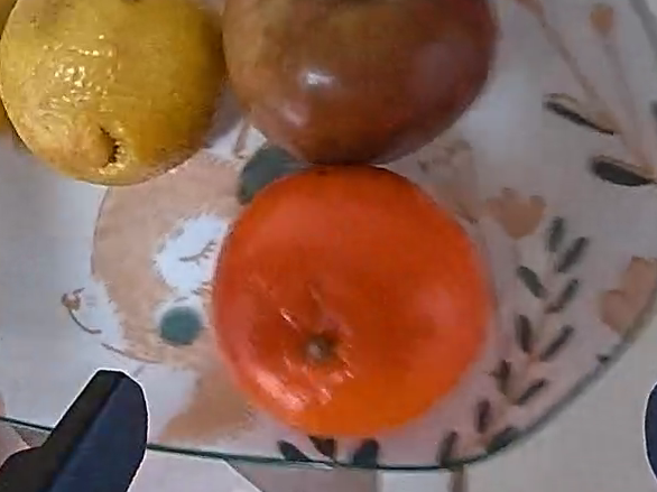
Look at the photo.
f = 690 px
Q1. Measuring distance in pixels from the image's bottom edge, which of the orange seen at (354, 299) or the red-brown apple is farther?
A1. the red-brown apple

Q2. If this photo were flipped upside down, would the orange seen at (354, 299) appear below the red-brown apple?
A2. no

